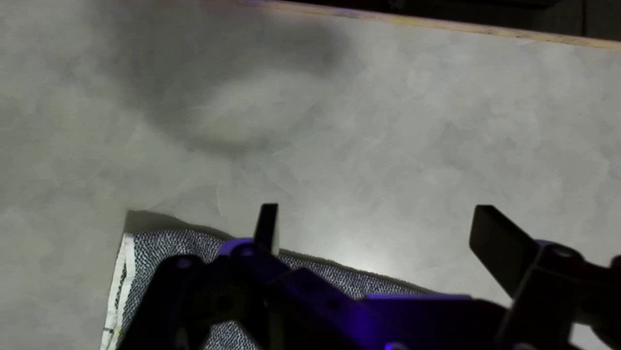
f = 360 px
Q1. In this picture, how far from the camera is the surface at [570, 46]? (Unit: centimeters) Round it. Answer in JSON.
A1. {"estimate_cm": 40}

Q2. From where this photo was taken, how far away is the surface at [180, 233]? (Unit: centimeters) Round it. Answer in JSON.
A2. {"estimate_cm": 37}

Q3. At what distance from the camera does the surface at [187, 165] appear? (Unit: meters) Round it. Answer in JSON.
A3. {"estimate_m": 0.38}

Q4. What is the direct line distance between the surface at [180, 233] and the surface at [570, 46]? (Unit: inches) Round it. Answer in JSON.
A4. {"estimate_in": 19}

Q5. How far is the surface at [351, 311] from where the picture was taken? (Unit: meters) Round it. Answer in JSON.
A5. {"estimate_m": 0.08}

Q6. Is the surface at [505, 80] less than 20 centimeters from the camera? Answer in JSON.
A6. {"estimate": false}

